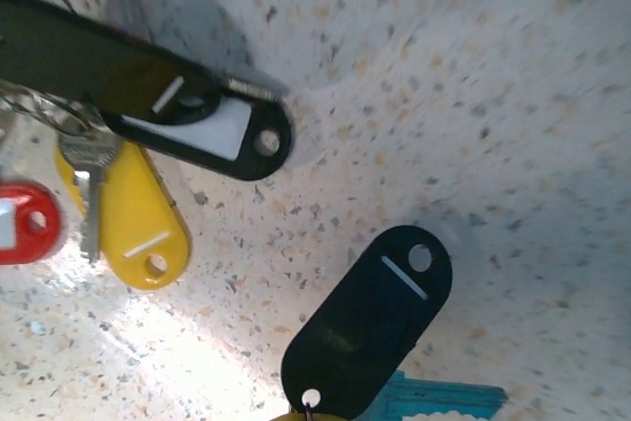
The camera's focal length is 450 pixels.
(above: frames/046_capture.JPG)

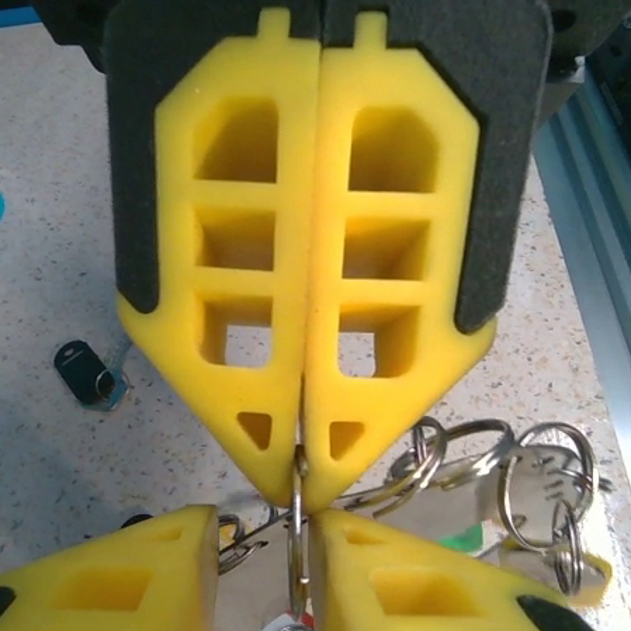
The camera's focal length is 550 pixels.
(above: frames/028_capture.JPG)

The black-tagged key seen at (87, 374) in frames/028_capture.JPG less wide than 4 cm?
yes
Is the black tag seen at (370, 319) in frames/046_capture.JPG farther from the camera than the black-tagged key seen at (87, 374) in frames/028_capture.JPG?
no
